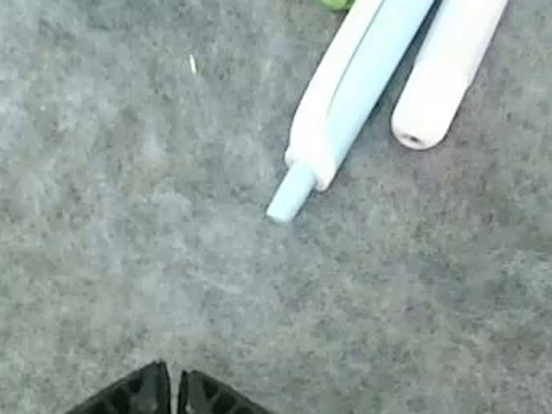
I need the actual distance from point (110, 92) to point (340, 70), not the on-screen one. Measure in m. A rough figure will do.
0.04 meters
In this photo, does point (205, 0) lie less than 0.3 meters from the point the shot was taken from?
yep
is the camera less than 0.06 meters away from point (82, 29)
nope
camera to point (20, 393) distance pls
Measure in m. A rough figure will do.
0.13 meters
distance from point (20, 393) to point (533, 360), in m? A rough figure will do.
0.10 meters
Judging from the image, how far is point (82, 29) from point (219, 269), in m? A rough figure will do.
0.05 meters
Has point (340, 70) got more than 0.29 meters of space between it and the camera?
nope
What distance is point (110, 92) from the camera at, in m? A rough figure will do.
0.14 meters
